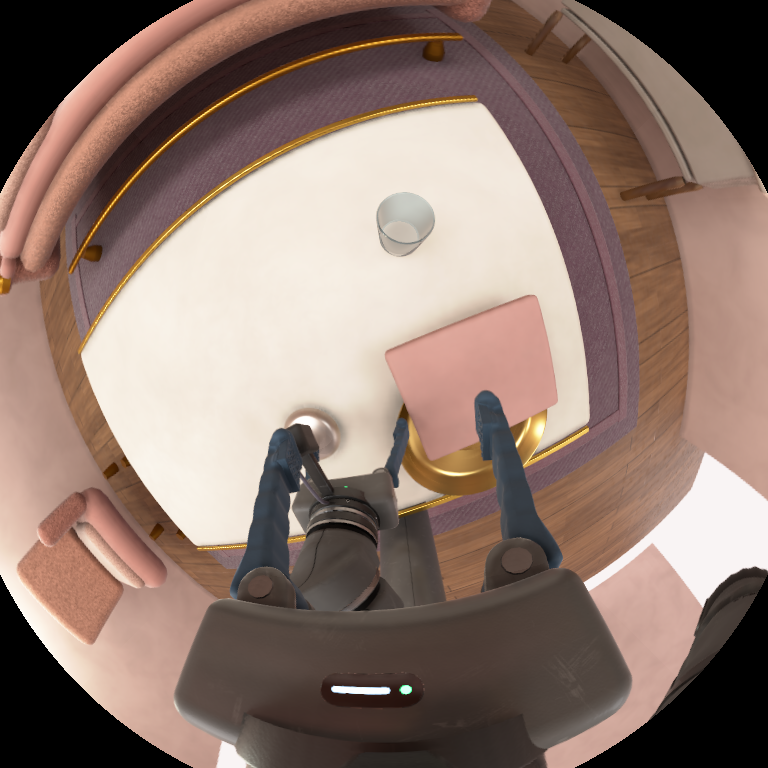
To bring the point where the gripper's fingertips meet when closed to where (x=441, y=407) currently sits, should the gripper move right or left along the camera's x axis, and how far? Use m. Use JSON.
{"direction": "right", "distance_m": 0.087}

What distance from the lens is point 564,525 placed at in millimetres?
1255

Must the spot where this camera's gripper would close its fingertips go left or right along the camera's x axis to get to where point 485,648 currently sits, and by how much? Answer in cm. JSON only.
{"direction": "right", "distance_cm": 1.9}

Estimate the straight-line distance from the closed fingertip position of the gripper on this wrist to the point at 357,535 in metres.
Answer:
0.086

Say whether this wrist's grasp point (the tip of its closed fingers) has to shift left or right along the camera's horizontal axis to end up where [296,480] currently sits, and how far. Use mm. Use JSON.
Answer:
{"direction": "left", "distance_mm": 53}

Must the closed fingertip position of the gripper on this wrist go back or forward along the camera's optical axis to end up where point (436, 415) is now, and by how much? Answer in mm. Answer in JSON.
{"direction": "forward", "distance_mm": 215}

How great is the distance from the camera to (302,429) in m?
0.192

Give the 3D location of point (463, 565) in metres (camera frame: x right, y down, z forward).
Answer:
(0.505, 1.153, 1.307)

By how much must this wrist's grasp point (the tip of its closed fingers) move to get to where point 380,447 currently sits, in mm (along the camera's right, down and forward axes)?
(-7, 94, 329)

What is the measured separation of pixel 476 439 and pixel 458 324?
191 millimetres

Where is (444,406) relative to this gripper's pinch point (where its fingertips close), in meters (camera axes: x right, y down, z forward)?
(0.092, 0.002, 0.211)

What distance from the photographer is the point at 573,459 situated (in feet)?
3.492

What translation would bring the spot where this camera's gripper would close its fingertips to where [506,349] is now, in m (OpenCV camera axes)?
(0.185, -0.084, 0.185)

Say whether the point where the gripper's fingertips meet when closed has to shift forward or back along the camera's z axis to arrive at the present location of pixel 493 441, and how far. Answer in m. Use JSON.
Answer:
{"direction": "back", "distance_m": 0.054}

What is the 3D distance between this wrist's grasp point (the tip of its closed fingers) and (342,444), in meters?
0.347

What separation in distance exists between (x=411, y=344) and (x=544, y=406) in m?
0.261

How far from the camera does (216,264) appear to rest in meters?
0.386

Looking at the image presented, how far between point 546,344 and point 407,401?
0.246 m

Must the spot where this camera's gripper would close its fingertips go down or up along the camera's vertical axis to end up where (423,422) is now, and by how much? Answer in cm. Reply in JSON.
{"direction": "down", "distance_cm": 2.7}

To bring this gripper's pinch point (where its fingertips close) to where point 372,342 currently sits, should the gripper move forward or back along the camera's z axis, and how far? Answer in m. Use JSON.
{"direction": "forward", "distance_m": 0.267}
